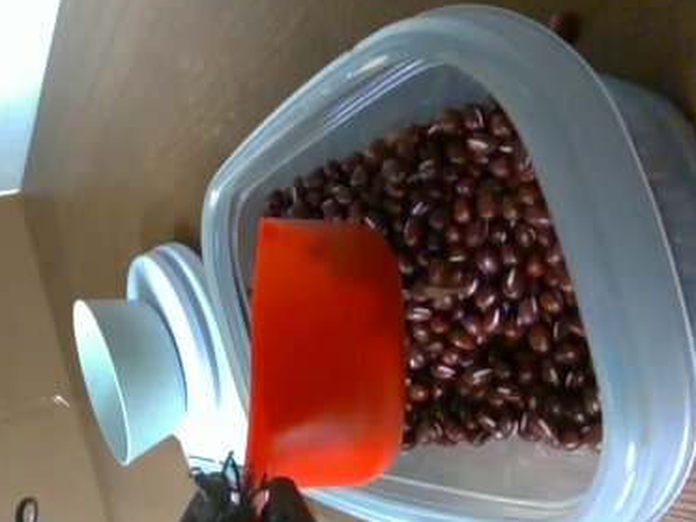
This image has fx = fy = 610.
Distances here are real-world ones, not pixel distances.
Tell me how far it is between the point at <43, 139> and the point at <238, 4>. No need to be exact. 64 cm
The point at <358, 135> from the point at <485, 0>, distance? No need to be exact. 7 cm
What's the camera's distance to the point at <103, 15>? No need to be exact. 50 cm
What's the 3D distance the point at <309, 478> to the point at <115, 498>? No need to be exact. 103 cm
